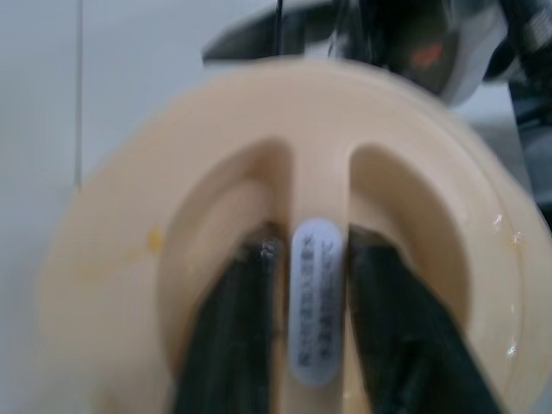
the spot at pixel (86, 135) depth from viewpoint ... 28 cm
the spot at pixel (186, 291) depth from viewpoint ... 10 cm
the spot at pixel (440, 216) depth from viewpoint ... 10 cm
